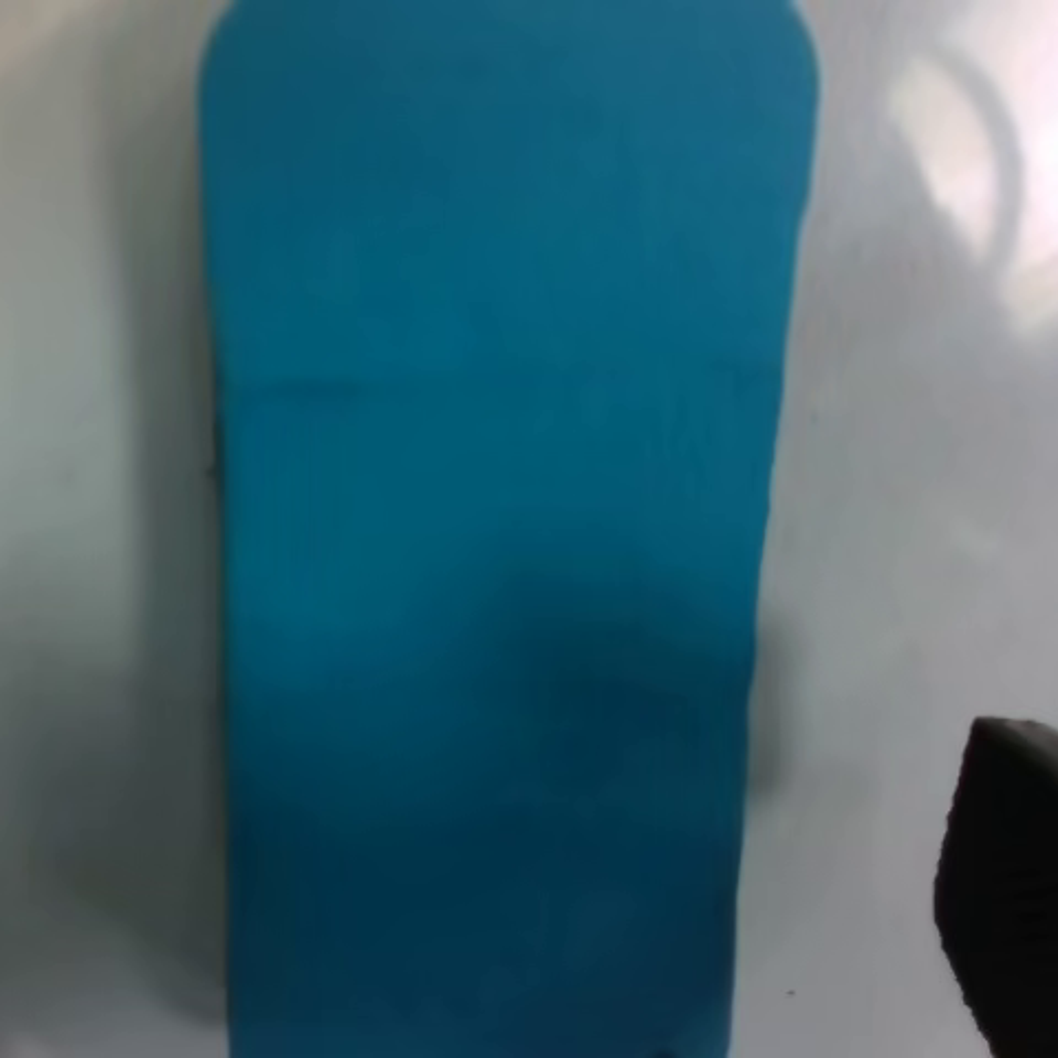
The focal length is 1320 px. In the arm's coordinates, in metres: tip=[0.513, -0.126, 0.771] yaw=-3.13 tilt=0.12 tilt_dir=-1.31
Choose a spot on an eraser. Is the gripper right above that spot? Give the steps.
Eraser: at (501, 554)
Spot straight below the gripper: (403, 867)
Gap right in the image ≈ 0.008 m
Gap up in the image ≈ 0.030 m
Image right, in the arm's axes = (cos(yaw), sin(yaw)) = (cos(-3.13), sin(-3.13)) = (-1.000, -0.012)
Image up, in the arm's axes = (-sin(yaw), cos(yaw)) = (0.012, -1.000)
Move = gap right * image right + gap up * image up = 0.008 * (-1.000, -0.012) + 0.030 * (0.012, -1.000) = (-0.008, -0.030) m
Target = tip + move = (0.513, -0.126) + (-0.008, -0.030) = (0.505, -0.156) m
Distance to move = sqrt((-0.008)^2 + (-0.030)^2) = 0.031 m
Lined up (within 0.02 m)? 0.031 >= 0.02, so no
